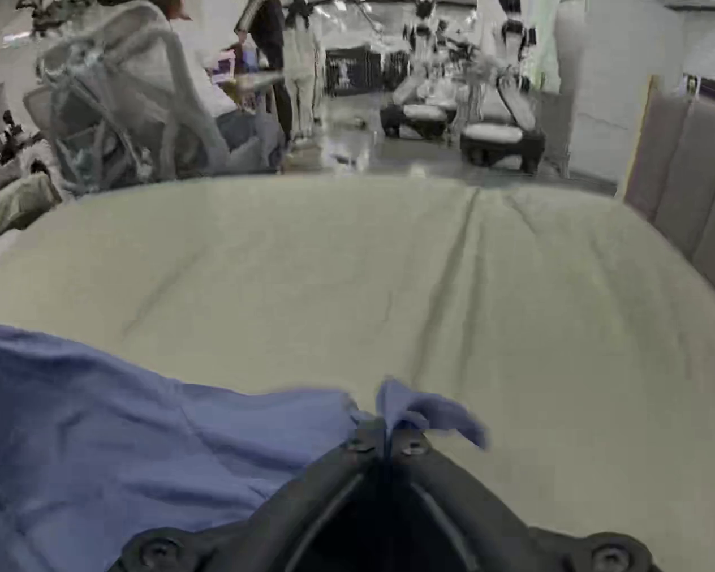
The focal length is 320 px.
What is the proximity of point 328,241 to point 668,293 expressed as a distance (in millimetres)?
574

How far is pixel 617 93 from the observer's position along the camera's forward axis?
66.56 inches

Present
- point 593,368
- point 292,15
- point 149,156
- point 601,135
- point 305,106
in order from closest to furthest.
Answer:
point 593,368
point 149,156
point 601,135
point 292,15
point 305,106

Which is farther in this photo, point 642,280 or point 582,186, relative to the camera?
point 582,186

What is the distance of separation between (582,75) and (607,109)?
35.3 centimetres

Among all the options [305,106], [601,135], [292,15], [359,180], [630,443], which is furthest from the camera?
[305,106]

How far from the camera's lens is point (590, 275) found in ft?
1.34

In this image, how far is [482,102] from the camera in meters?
2.83

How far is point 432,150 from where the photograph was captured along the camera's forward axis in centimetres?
278.3

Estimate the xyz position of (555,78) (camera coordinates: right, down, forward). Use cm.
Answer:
(177.6, -193.7, 218.2)

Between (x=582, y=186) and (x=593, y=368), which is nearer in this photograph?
(x=593, y=368)

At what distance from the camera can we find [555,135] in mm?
2397

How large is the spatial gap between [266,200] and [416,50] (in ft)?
9.67

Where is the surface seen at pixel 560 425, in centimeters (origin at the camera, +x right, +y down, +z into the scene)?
(18.2, 13.0, 23.6)

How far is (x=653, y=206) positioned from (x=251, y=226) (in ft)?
2.96

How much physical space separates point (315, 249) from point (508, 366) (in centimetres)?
32.4

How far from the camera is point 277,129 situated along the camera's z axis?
1.30 m

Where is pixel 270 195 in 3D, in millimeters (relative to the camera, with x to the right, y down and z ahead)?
(-198, -200, 688)

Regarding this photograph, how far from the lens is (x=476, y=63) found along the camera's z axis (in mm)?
2072

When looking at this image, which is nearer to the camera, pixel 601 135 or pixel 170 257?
pixel 170 257

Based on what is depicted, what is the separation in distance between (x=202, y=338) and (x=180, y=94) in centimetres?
83.0

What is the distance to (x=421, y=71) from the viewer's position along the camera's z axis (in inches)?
109.69

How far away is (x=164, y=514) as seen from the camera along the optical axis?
158 millimetres
